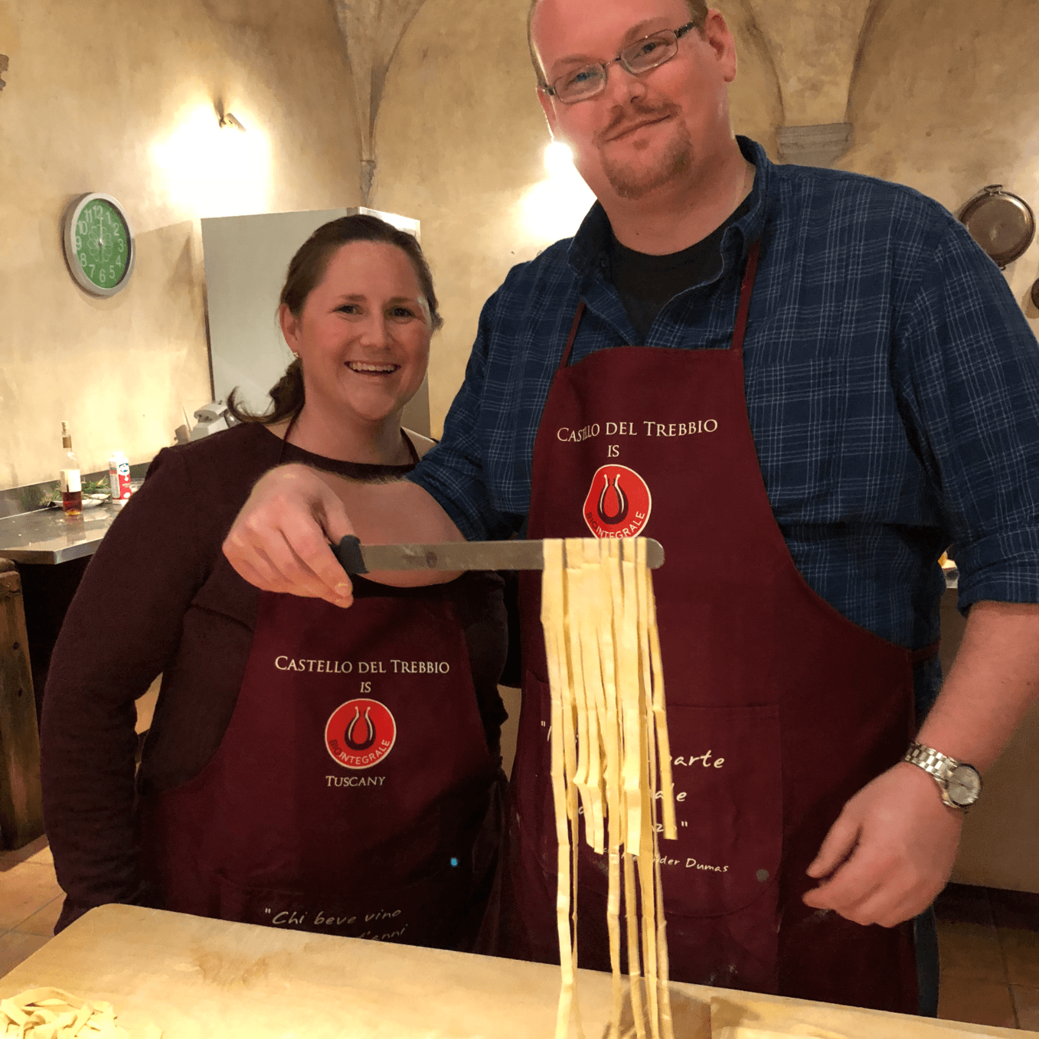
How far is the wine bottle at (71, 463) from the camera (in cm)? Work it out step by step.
Edge pixels: (64, 421), (73, 516)
True size ≈ 39.0 cm
Size in the image = √((73 − 64)² + (516 − 421)²) = 95 px
Focal length ≈ 890 px
Depth = focal length × true size ÷ size in the image = 890 × 39.0 ÷ 95 = 365.4 cm
